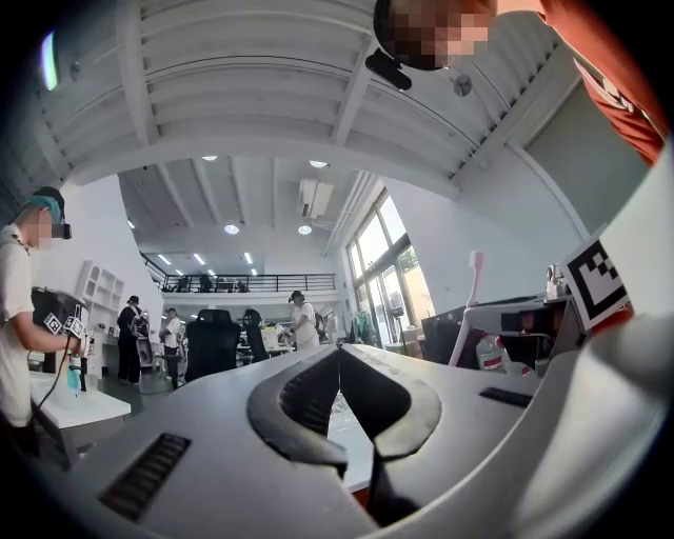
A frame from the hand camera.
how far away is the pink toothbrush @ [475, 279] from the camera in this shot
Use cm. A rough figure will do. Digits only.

18

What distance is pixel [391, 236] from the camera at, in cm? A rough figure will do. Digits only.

435

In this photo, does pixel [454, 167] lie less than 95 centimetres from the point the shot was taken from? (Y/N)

N

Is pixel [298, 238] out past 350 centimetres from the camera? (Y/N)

Y

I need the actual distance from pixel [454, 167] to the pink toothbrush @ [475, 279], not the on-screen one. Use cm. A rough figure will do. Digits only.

280

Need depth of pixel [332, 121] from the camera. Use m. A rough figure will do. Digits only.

1.27

